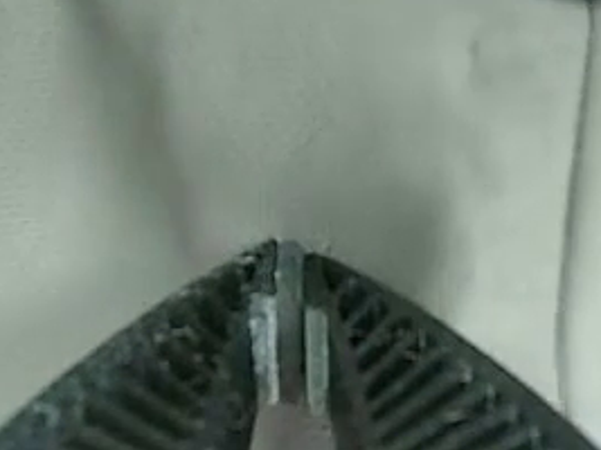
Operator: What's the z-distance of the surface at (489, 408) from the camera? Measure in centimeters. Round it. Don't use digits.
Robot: Ten centimetres.
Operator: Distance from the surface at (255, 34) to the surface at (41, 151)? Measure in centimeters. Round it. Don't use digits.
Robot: Three centimetres.
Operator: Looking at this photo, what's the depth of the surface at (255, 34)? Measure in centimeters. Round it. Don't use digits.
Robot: Thirteen centimetres.
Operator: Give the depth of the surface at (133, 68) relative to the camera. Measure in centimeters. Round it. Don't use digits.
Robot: Thirteen centimetres.
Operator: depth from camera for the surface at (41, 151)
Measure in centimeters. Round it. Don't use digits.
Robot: Fourteen centimetres.
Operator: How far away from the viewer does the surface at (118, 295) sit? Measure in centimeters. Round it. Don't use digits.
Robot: Fourteen centimetres.
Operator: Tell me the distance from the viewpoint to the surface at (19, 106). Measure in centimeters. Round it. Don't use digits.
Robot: Fourteen centimetres.
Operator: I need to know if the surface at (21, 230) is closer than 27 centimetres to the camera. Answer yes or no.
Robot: Yes.
